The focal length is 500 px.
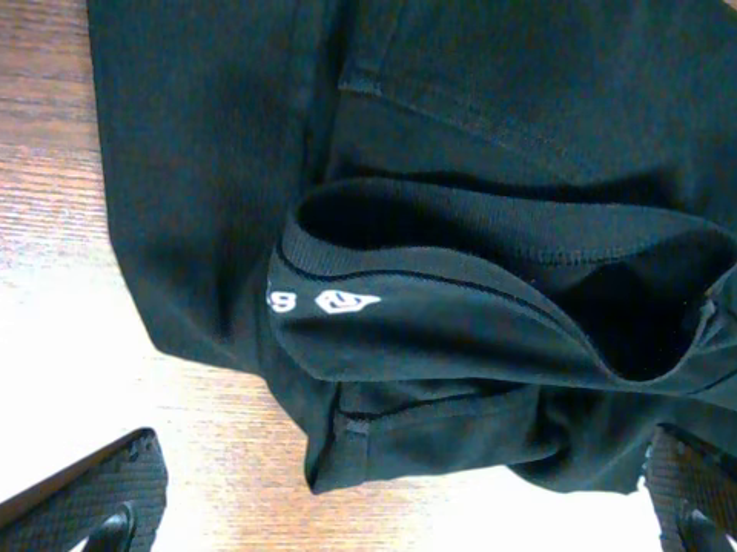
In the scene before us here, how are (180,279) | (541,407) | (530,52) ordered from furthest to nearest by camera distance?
(541,407) → (180,279) → (530,52)

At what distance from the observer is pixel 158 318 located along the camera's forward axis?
0.186m

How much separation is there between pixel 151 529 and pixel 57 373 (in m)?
0.127

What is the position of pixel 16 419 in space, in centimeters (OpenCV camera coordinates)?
(-13.5, 5.5, 20.1)

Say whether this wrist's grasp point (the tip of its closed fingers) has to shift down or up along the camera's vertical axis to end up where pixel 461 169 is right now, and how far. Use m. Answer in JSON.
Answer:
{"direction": "up", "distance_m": 0.070}

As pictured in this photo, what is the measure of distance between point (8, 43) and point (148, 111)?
0.140 feet

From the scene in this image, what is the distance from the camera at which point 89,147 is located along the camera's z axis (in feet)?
0.546

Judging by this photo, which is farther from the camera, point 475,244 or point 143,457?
point 475,244

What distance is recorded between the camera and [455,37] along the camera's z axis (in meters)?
0.156

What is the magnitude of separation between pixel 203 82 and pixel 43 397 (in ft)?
0.443

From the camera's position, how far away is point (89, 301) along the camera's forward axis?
0.606 feet

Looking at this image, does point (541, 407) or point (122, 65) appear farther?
point (541, 407)

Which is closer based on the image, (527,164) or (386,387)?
(527,164)

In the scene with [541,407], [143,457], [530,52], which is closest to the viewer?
[143,457]

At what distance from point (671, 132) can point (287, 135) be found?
13.2 centimetres

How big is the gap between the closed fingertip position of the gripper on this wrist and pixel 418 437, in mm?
114

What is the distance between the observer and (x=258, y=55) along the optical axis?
154mm

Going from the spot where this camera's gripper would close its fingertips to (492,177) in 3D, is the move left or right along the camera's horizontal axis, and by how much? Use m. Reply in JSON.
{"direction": "right", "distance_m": 0.036}

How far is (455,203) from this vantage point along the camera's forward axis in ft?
0.561

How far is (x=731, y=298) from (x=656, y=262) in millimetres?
41

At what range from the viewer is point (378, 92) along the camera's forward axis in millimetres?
157

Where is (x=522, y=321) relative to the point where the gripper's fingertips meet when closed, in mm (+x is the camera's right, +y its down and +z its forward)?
(48, -18, 78)

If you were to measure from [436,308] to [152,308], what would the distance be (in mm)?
101

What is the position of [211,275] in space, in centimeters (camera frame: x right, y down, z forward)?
(-5.4, 0.0, 17.7)

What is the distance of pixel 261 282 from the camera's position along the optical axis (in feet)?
0.582

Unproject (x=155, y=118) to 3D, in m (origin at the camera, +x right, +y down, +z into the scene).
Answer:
(-0.065, -0.049, 0.160)

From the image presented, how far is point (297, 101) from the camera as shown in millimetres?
158
